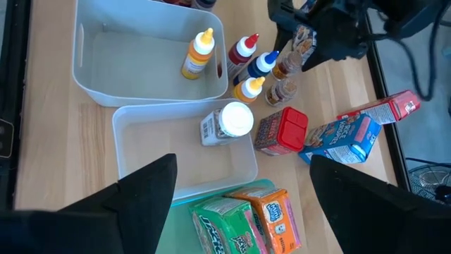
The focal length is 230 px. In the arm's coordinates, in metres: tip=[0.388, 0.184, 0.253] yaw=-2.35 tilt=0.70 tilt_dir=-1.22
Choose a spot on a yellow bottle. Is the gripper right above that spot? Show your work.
Yellow bottle: at (202, 43)
Going straight down, the gripper lands at: (172, 180)
Offset right in the image: about 0.015 m
Offset up in the image: about 0.176 m
Image right, in the arm's axes = (cos(yaw), sin(yaw)) = (cos(-2.35), sin(-2.35)) = (-0.703, -0.711)
Image up, in the arm's axes = (-sin(yaw), cos(yaw)) = (0.711, -0.703)
Move = offset right * image right + offset up * image up = 0.015 * (-0.703, -0.711) + 0.176 * (0.711, -0.703) = (0.115, -0.134) m
Target = tip + move = (0.388, 0.184) + (0.115, -0.134) = (0.503, 0.050) m
Distance to move = sqrt(0.115^2 + (-0.134)^2) = 0.177 m
Lined up (within 0.02 m)? 0.177 >= 0.02, so no
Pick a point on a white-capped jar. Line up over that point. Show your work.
White-capped jar: at (227, 123)
Going straight down, the gripper lands at: (172, 180)
Offset right in the image: about 0.051 m
Offset up in the image: about 0.068 m
Image right, in the arm's axes = (cos(yaw), sin(yaw)) = (cos(-2.35), sin(-2.35)) = (-0.703, -0.711)
Image up, in the arm's axes = (-sin(yaw), cos(yaw)) = (0.711, -0.703)
Move = offset right * image right + offset up * image up = 0.051 * (-0.703, -0.711) + 0.068 * (0.711, -0.703) = (0.012, -0.084) m
Target = tip + move = (0.388, 0.184) + (0.012, -0.084) = (0.400, 0.100) m
Distance to move = sqrt(0.012^2 + (-0.084)^2) = 0.085 m
Lined up to begin with (within 0.02 m)? 0.085 >= 0.02, so no
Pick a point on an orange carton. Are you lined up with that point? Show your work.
Orange carton: at (268, 200)
Going straight down, the gripper lands at: (172, 180)
Offset right in the image: about 0.090 m
Offset up in the image: about -0.023 m
Image right, in the arm's axes = (cos(yaw), sin(yaw)) = (cos(-2.35), sin(-2.35)) = (-0.703, -0.711)
Image up, in the arm's axes = (-sin(yaw), cos(yaw)) = (0.711, -0.703)
Move = offset right * image right + offset up * image up = 0.090 * (-0.703, -0.711) + (-0.023) * (0.711, -0.703) = (-0.080, -0.048) m
Target = tip + move = (0.388, 0.184) + (-0.080, -0.048) = (0.308, 0.136) m
Distance to move = sqrt((-0.080)^2 + (-0.048)^2) = 0.093 m
Lined up (within 0.02 m)? 0.093 >= 0.02, so no
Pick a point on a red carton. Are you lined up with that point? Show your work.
Red carton: at (390, 109)
Going straight down, the gripper lands at: (172, 180)
Offset right in the image: about 0.359 m
Offset up in the image: about 0.126 m
Image right, in the arm's axes = (cos(yaw), sin(yaw)) = (cos(-2.35), sin(-2.35)) = (-0.703, -0.711)
Image up, in the arm's axes = (-sin(yaw), cos(yaw)) = (0.711, -0.703)
Move = offset right * image right + offset up * image up = 0.359 * (-0.703, -0.711) + 0.126 * (0.711, -0.703) = (-0.163, -0.344) m
Target = tip + move = (0.388, 0.184) + (-0.163, -0.344) = (0.225, -0.160) m
Distance to move = sqrt((-0.163)^2 + (-0.344)^2) = 0.381 m
Lined up (within 0.02 m)? 0.381 >= 0.02, so no
